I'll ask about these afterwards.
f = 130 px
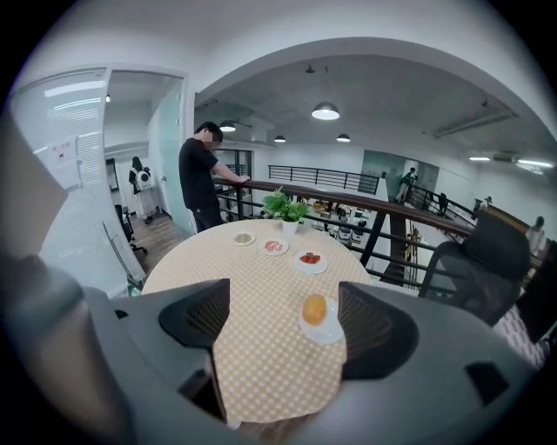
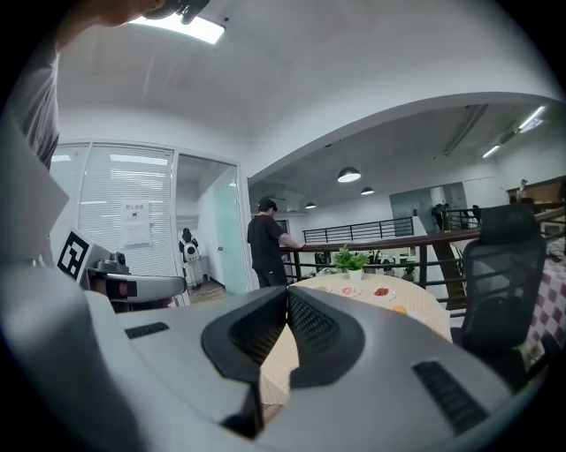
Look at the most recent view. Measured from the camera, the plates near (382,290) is 62.2 cm away.
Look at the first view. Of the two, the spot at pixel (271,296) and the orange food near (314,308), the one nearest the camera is the orange food near (314,308).
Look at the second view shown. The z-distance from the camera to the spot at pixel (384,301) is 55.2 cm.
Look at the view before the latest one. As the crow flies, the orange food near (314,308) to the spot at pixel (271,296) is 16.0 cm.
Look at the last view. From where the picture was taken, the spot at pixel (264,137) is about 188.0 cm away.
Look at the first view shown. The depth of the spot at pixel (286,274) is 51.6 cm.
